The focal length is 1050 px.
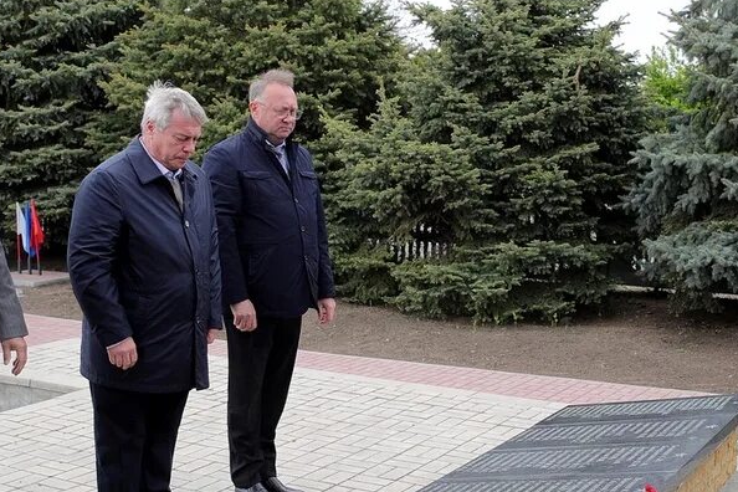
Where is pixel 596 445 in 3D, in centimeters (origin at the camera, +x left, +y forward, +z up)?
(-106, 482, -93)

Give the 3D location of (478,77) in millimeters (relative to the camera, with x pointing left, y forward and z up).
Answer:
(-1227, 11734, 1862)

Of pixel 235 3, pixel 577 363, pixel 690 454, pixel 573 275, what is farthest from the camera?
pixel 235 3

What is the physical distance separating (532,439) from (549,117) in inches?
257

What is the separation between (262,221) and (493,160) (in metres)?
6.92

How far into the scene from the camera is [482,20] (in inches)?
454

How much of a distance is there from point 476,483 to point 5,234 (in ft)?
47.6

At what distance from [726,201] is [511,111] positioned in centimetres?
246

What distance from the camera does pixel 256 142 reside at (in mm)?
4893

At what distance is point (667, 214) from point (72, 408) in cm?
647

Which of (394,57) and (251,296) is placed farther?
(394,57)

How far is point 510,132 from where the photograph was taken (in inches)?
452

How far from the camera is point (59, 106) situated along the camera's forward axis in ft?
52.4

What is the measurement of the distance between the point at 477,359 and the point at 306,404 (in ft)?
10.4

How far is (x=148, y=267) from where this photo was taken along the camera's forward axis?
13.7 ft

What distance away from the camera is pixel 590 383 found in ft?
27.3

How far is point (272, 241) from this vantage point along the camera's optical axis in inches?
192

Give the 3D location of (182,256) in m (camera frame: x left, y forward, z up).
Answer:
(0.74, 4.24, -0.04)

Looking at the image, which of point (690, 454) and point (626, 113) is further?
point (626, 113)

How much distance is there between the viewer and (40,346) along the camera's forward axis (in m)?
9.68

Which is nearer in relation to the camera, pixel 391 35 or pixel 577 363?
pixel 577 363

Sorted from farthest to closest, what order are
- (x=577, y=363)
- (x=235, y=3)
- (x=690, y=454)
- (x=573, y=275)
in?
1. (x=235, y=3)
2. (x=573, y=275)
3. (x=577, y=363)
4. (x=690, y=454)

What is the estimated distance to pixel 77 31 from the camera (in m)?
16.3
